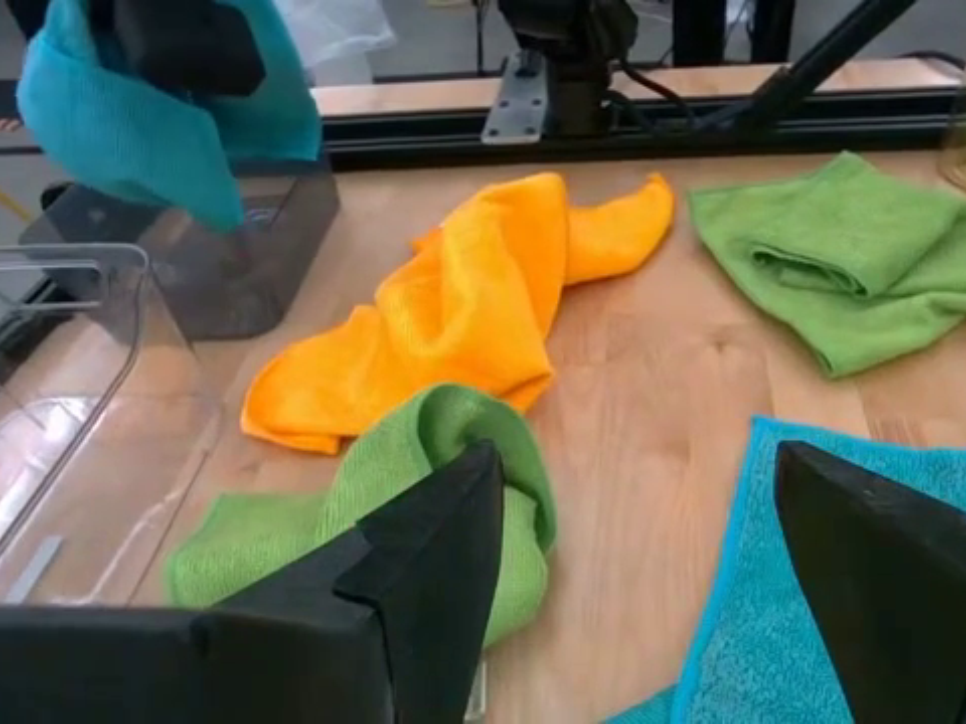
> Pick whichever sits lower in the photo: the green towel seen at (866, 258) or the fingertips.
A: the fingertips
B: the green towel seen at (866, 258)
A: the fingertips
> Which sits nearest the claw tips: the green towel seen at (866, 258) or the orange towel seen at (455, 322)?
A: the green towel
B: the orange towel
B: the orange towel
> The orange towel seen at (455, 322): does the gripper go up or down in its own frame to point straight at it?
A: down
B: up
A: down
